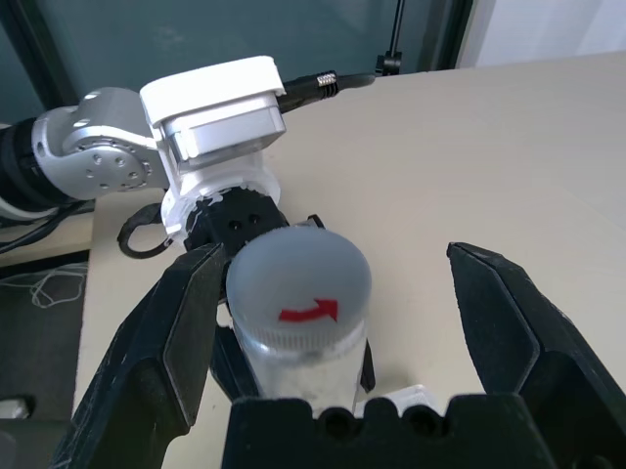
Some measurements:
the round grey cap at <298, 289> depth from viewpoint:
12.7 centimeters.
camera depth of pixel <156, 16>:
109.1 centimeters.
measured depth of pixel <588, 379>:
6.8 centimeters.
